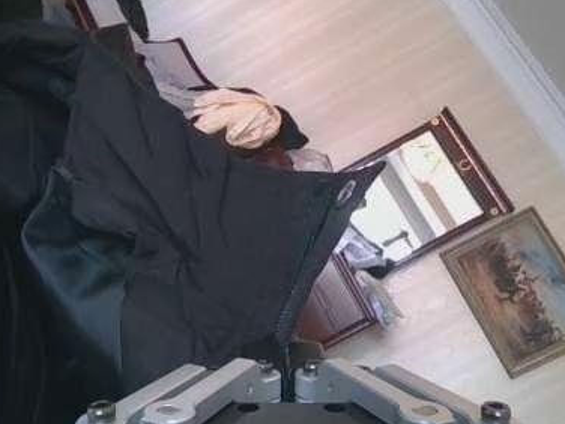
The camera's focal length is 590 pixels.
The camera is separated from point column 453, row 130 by 3.7 m.
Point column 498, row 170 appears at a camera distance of 3.7 m.
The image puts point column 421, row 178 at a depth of 3.7 m.
